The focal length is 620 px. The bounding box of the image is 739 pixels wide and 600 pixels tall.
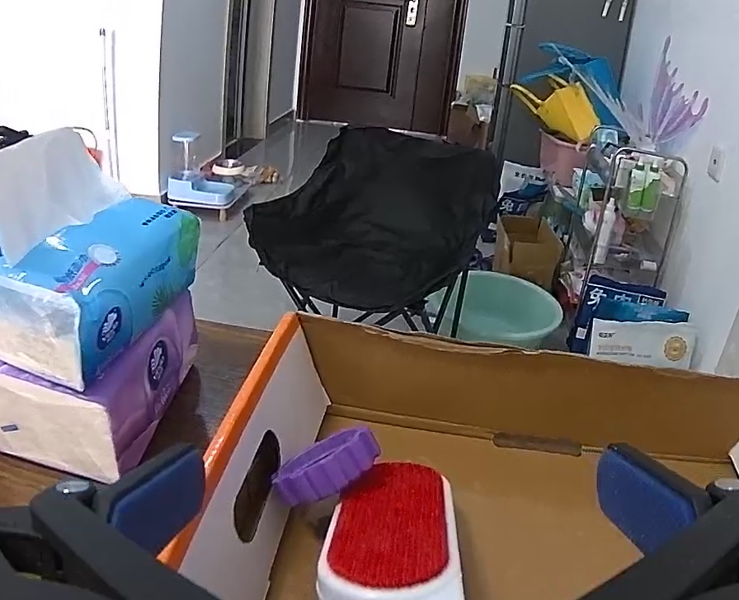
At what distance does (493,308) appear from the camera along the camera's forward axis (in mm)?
1853

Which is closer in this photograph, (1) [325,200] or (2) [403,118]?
(1) [325,200]

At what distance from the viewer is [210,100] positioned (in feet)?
9.954

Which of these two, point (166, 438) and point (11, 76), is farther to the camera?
point (11, 76)

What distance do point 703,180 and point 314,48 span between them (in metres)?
3.429

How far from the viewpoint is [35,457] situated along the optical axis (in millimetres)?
311

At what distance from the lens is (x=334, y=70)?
4385 mm

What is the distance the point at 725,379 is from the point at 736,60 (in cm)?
150.6

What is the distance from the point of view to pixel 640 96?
87.34 inches

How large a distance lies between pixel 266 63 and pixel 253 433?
3.723 meters

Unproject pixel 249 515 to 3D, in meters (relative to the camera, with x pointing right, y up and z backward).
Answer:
(-0.055, -0.097, -0.264)

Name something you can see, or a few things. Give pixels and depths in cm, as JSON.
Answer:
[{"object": "orange-rimmed cardboard box", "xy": [538, 375], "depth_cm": 35.5}, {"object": "purple ridged lid", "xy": [328, 466], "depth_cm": 26.8}, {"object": "red-and-white lint brush", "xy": [394, 540], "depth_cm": 23.2}, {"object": "black chair", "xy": [374, 218], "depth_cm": 160.4}]

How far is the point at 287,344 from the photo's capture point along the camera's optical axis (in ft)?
1.113

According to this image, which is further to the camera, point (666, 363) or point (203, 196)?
point (203, 196)

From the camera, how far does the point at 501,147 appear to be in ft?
9.364

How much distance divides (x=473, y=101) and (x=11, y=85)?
115.22 inches

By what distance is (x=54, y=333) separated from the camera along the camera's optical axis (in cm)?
27.2

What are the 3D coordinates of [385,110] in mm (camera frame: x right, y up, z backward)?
(111, 1420, -4468)
